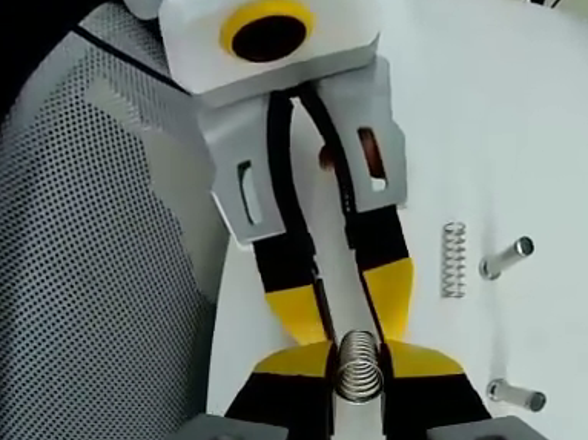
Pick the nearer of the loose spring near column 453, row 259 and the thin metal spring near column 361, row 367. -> The thin metal spring
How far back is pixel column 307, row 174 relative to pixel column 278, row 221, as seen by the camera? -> 0.122 m
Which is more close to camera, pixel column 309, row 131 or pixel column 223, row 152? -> Pixel column 223, row 152
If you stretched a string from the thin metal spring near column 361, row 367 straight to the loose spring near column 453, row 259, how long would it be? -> 0.129 m
